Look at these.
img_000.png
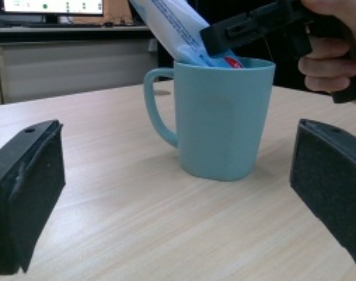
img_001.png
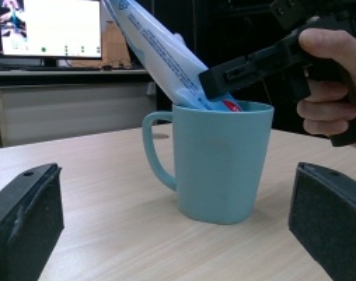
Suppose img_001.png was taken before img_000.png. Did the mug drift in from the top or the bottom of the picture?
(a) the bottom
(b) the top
(a)
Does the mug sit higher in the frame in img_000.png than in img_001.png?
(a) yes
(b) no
(a)
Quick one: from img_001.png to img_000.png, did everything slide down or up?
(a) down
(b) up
(b)
